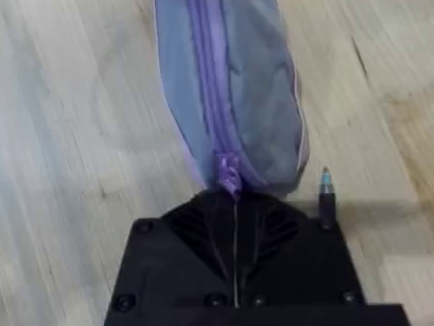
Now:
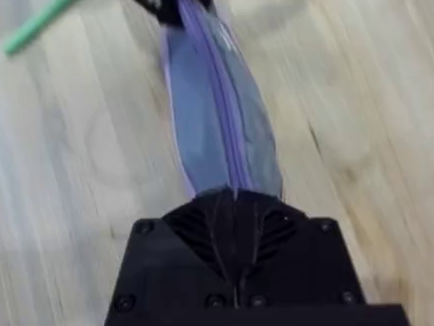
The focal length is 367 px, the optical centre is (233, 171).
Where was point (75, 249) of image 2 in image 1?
[63, 211]
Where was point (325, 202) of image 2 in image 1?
[372, 146]
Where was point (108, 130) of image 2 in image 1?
[90, 64]
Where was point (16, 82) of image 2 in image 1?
out of view
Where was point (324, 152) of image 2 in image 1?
[373, 78]
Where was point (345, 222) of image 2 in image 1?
[401, 173]
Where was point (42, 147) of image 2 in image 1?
[17, 90]
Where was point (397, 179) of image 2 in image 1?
out of view
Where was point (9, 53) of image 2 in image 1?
out of view
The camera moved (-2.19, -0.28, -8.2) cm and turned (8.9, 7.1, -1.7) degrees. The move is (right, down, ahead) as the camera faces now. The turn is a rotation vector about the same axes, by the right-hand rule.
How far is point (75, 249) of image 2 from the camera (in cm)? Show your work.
In image 1: (63, 211)
Lens distortion: small
Without the rotation = (63, 211) rotated by (-8.9, -7.1, 1.7) degrees = (-4, 269)
Parallax in x = -4 - 75 = -79 px
Pixels from centre = -4 - 233 = -237 px
Depth = (focal length * move right - pixels from centre * move ahead) / parallax = (367 * (-2.19) - (-237) * (-8.2)) / (-79) = (-803.73 - 1943.4) / (-79) = -2747.13 / (-79) = 34.8 cm
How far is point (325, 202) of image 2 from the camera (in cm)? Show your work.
In image 1: (372, 146)
Lens distortion: small
Without the rotation = (372, 146) rotated by (-8.9, -7.1, 1.7) degrees = (322, 206)
Parallax in y = 206 - 202 = 4 px, too small to triangulate
Depth: about 34.1 cm
